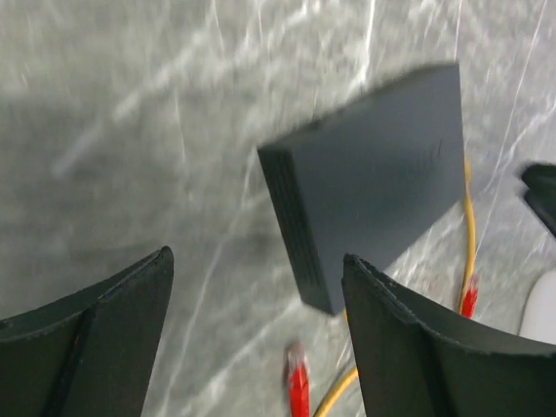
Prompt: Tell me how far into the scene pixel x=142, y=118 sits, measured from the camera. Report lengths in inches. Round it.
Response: 6 in

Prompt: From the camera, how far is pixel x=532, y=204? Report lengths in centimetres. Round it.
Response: 21 cm

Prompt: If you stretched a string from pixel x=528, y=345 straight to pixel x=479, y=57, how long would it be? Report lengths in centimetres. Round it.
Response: 33 cm

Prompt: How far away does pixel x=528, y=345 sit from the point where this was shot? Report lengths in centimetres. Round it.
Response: 7 cm

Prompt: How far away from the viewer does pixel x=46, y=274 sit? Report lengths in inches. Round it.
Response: 5 in

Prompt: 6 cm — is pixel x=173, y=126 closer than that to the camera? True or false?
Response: False

